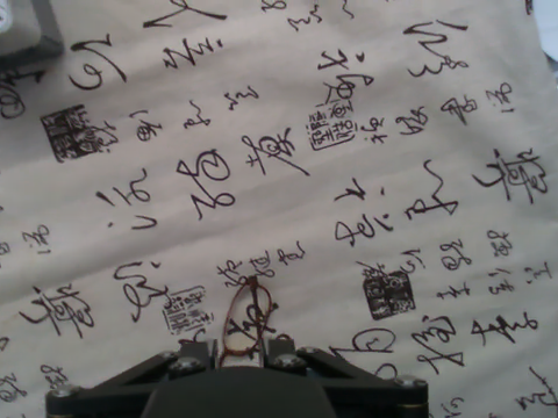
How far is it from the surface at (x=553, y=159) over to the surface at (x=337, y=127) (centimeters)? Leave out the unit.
14.1
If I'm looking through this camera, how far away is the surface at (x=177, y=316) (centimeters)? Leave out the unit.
34.9
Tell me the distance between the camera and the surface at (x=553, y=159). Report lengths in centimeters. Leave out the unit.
35.3
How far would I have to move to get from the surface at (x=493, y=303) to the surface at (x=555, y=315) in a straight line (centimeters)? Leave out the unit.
4.3
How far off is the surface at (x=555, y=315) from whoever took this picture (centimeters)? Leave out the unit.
37.2
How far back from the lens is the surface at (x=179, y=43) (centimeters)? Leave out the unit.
32.1
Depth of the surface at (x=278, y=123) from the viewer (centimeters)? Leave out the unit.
33.7
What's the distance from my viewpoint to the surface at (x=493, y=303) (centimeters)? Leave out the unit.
36.8
